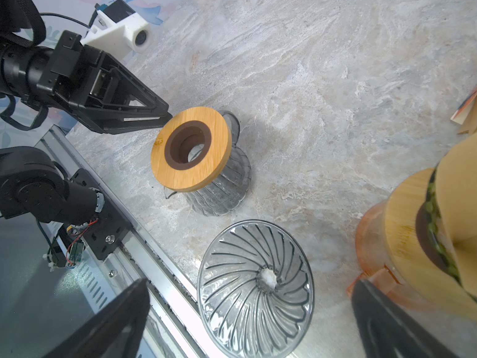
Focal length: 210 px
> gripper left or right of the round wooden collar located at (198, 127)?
right
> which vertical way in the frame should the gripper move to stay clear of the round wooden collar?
down
